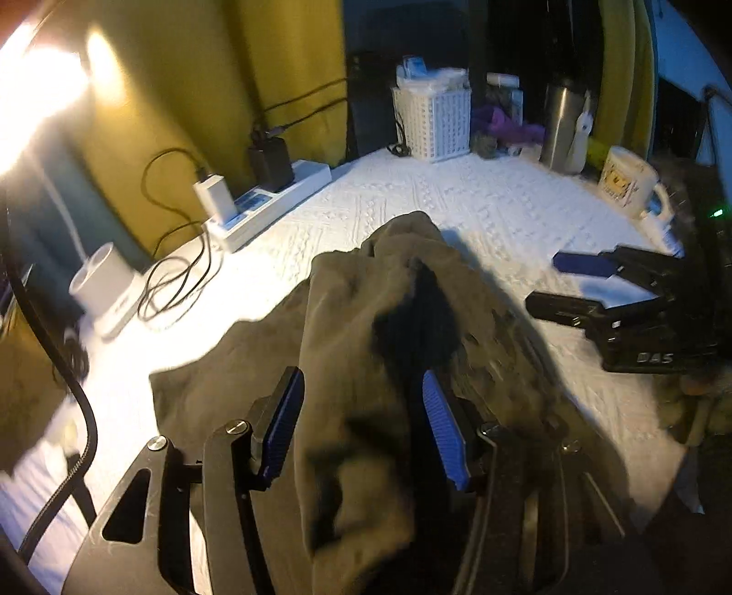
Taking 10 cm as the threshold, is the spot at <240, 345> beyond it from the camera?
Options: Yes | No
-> Yes
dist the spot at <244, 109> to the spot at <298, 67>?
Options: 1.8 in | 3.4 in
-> 3.4 in
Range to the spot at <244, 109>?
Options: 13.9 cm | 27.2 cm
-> 27.2 cm
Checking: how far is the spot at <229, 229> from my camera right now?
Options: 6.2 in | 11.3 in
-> 11.3 in
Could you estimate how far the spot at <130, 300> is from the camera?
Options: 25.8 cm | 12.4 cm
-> 25.8 cm
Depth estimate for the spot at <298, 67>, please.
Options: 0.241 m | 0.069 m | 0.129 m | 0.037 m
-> 0.241 m
